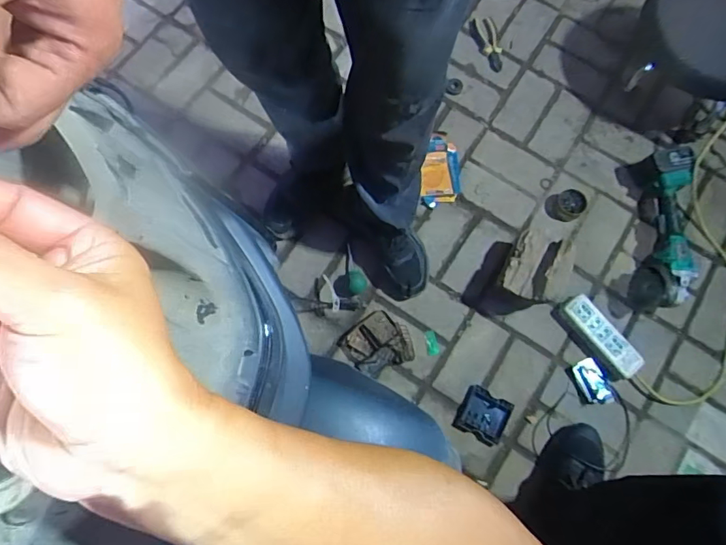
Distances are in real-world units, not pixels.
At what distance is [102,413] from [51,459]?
2.8 centimetres

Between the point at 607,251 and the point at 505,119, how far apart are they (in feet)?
1.246

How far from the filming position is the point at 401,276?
99.1cm

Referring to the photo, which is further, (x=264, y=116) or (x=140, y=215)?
(x=264, y=116)

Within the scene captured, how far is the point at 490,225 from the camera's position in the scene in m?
1.095

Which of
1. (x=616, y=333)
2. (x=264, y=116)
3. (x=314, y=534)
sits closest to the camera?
(x=314, y=534)

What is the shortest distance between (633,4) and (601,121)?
33.4cm

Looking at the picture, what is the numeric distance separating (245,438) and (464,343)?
840 millimetres

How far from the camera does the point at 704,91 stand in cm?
102.8

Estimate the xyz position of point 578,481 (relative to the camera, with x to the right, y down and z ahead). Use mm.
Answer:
(389, 376, 880)

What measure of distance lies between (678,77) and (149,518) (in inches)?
48.81

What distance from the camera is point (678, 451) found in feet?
3.283

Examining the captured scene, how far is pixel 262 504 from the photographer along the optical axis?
8.40 inches

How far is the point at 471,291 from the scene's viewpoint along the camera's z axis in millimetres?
1043

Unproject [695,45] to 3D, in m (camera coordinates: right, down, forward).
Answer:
(0.651, -0.444, 0.956)

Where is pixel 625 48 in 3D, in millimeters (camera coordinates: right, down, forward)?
(636, -541, 1182)

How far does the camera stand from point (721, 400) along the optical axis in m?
1.089

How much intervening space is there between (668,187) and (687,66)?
0.807 feet

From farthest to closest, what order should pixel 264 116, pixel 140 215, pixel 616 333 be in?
pixel 264 116 → pixel 616 333 → pixel 140 215

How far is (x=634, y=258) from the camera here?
43.03 inches

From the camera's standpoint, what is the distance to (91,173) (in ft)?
0.858

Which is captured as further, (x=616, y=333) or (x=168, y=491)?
(x=616, y=333)

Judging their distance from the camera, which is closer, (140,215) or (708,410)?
(140,215)
